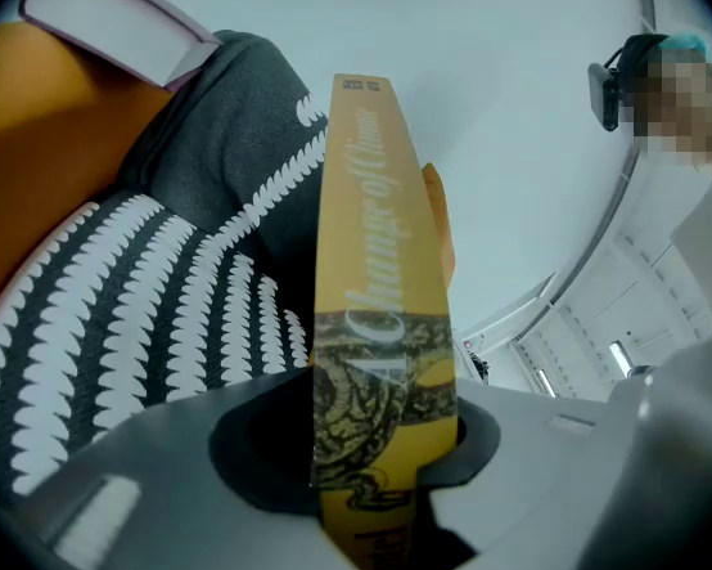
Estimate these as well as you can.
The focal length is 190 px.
Query: Checking: how far is the surface at (382, 245) from my camera right now (centimetres)? No need to be exact.
Result: 8
Query: How far do you reckon the surface at (296, 236) is from the surface at (501, 353) (centimetres)? No need to be exact.
Result: 574
Query: As seen in the photo, which lies farther from the camera: the surface at (296, 236) or the surface at (414, 299)?
Result: surface at (296, 236)
Query: From where the camera is, is the surface at (231, 255) the more distant one compared to the surface at (428, 153)?
Result: No
Query: How far is the surface at (501, 353) from me, looking through this camera (centimetres)? No need to be exact.
Result: 419
Query: From the surface at (231, 255), how far is the surface at (382, 245) (centimetres)? No need to be exact.
Result: 36
